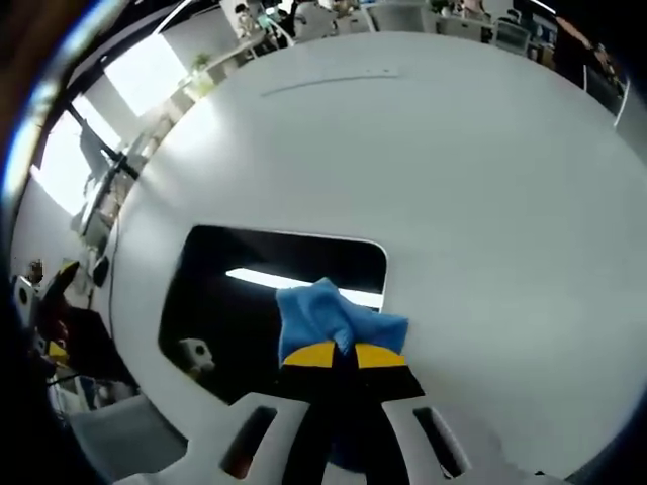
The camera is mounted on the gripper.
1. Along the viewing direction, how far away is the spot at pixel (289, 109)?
11.3 in
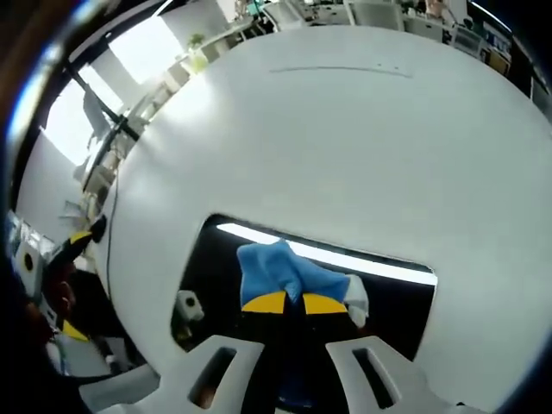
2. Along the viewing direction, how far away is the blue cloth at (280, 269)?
4.5 in
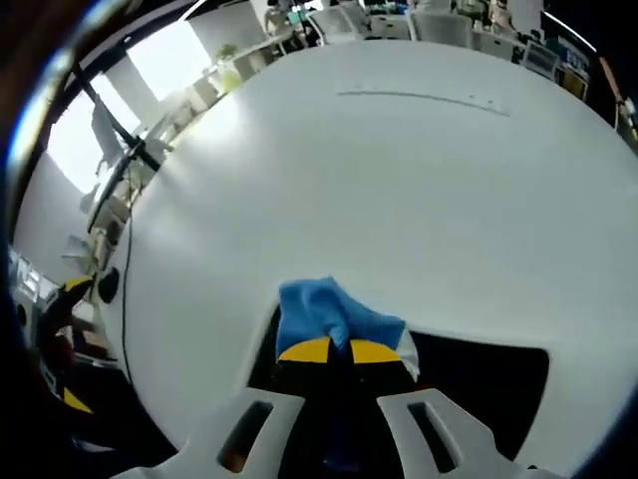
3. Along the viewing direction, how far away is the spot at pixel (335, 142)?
9.2 in
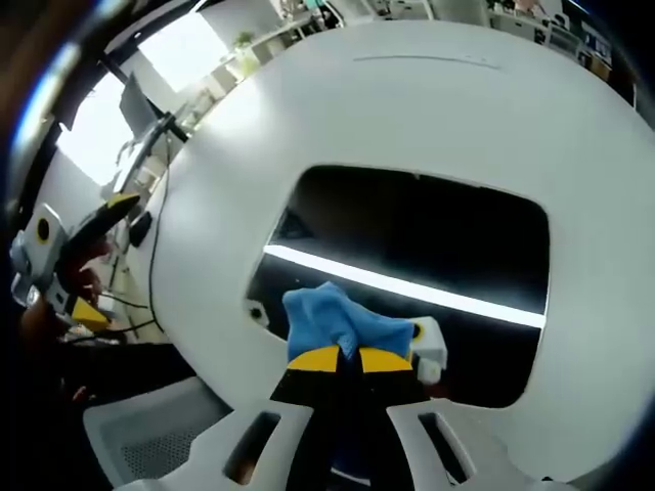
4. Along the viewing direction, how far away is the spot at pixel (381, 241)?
6.1 in
